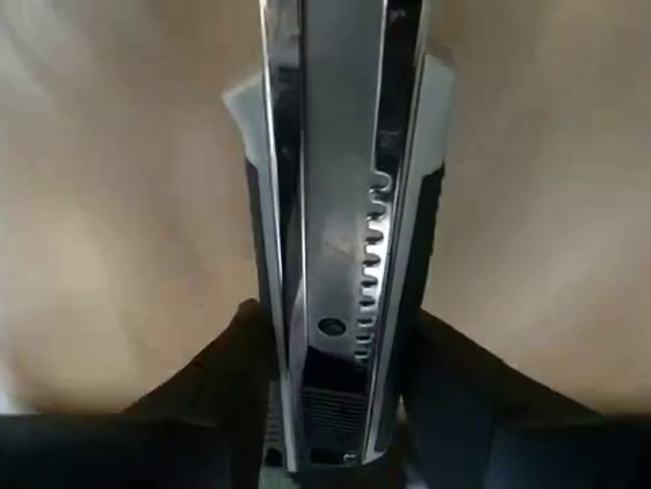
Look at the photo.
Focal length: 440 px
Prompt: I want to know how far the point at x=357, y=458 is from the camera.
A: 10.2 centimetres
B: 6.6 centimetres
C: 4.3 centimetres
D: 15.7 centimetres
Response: A

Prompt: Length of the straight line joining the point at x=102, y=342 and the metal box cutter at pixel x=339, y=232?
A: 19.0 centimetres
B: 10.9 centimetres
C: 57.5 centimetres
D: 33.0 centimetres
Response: B

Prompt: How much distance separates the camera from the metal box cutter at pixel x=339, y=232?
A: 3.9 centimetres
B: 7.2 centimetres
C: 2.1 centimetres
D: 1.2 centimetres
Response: B

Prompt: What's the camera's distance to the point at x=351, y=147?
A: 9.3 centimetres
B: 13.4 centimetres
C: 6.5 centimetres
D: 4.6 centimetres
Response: C

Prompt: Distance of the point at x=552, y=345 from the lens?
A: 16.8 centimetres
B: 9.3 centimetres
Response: A

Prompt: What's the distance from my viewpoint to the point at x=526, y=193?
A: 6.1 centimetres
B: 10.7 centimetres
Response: B

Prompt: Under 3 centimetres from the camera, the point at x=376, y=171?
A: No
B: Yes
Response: A

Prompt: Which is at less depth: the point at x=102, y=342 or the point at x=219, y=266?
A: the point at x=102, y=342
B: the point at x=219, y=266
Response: B

